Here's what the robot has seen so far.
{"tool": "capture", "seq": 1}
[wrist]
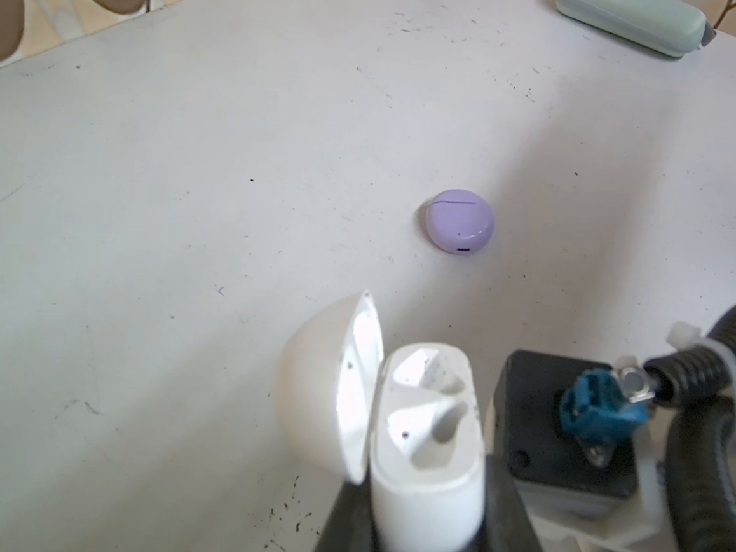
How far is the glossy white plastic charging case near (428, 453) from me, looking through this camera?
About 3.0 inches.
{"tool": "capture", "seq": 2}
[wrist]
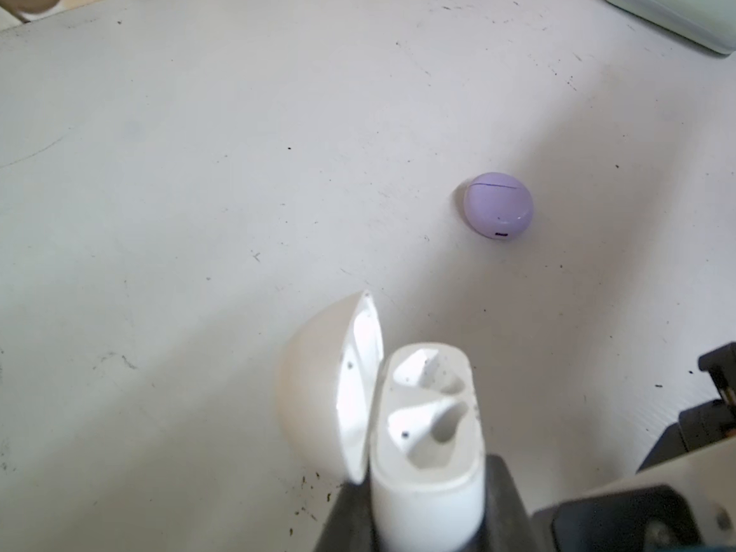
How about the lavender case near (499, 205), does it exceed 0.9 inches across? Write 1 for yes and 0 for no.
1
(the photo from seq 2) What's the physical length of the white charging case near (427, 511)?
About 1.9 inches.
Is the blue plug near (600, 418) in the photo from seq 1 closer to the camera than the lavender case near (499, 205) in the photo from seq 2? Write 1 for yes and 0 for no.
1
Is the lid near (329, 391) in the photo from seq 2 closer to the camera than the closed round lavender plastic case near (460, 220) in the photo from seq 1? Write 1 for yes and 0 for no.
1
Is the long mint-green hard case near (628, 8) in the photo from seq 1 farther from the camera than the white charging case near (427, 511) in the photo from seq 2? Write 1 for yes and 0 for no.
1
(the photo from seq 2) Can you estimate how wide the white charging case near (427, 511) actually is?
About 1.2 inches.
